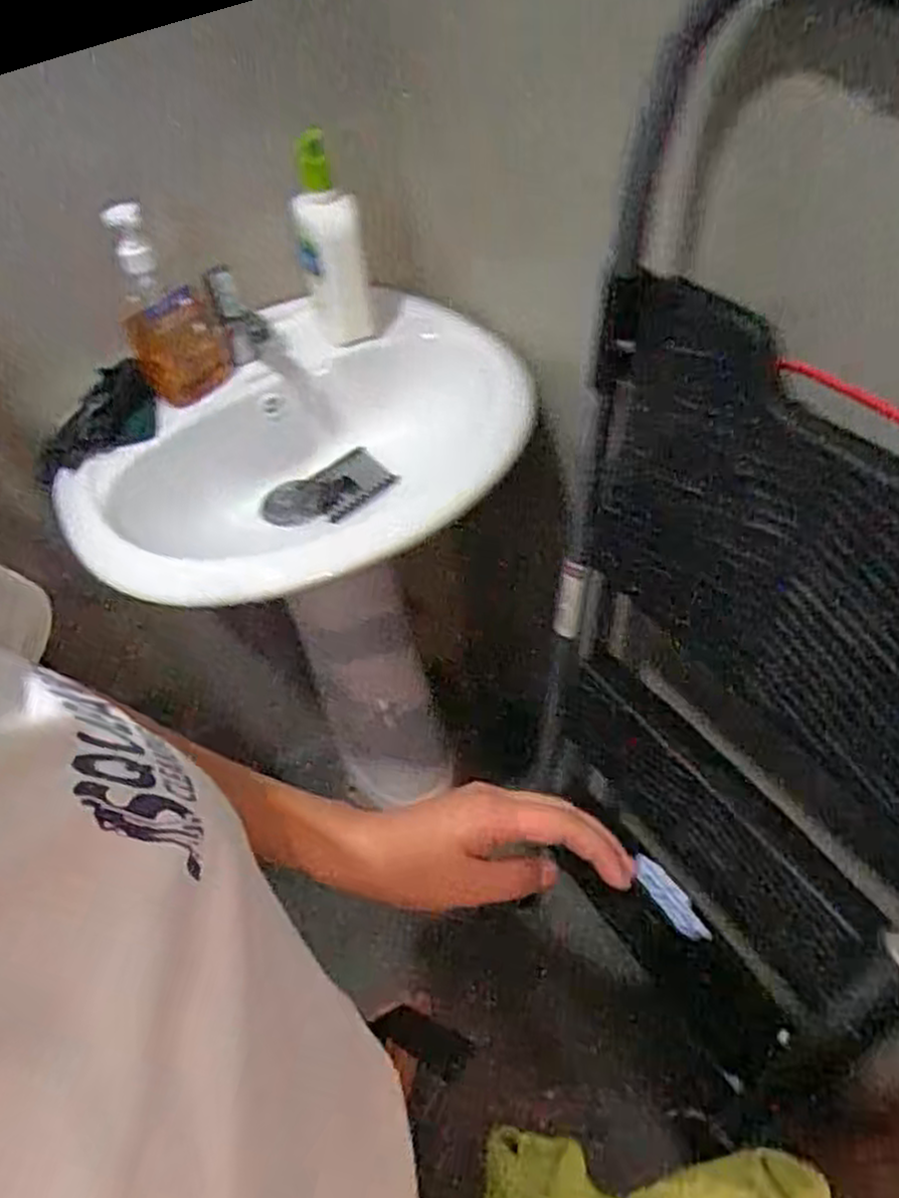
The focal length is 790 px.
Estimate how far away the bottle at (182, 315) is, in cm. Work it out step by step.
Edge pixels: (107, 206), (208, 395)
Real size ≈ 21.7 cm
Size in pixels = √((208 − 107)² + (395 − 206)²) = 214 px
Depth = focal length × real size ÷ size in pixels = 790 × 21.7 ÷ 214 = 80.1 cm
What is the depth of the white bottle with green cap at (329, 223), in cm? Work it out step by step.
Edge pixels: (310, 128), (348, 346)
Real size ≈ 22.9 cm
Size in pixels = √((348 − 310)² + (346 − 128)²) = 221 px
Depth = focal length × real size ÷ size in pixels = 790 × 22.9 ÷ 221 = 81.9 cm
